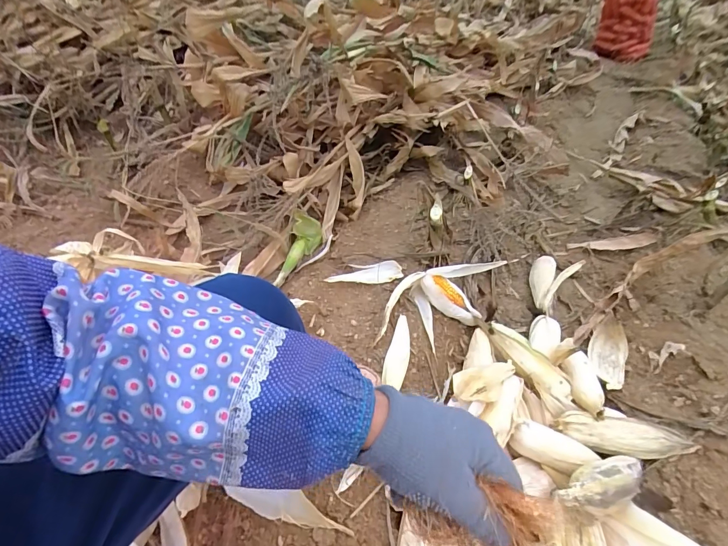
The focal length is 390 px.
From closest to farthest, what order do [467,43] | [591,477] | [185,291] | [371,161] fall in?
[185,291], [591,477], [371,161], [467,43]

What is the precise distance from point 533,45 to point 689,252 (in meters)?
1.472

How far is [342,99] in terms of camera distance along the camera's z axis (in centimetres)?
152.0

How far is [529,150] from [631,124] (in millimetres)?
894

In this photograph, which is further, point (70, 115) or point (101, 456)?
point (70, 115)

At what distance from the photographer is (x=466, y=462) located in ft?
0.760

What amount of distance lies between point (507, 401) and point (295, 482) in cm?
53.3

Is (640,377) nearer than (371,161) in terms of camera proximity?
Yes

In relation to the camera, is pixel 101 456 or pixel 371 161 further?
pixel 371 161

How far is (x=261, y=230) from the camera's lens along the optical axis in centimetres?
109.2

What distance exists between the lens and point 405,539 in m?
0.563

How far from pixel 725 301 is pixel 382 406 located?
3.854 ft

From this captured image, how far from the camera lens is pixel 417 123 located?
4.238 feet

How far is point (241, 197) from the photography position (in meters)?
1.276

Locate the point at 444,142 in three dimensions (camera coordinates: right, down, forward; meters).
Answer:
(0.297, -0.485, 1.429)

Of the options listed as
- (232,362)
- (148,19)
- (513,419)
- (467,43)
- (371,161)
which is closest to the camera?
(232,362)

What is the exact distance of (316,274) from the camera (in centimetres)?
102.3

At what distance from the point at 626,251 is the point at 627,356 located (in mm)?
421

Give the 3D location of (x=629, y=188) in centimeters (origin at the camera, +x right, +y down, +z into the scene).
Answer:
(95.0, -30.4, 137.8)

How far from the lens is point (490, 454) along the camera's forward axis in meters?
0.243

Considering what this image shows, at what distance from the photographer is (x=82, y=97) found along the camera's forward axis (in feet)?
4.976

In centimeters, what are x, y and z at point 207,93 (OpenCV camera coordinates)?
(-52.9, -60.9, 130.5)

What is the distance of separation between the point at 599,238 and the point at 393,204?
2.195ft
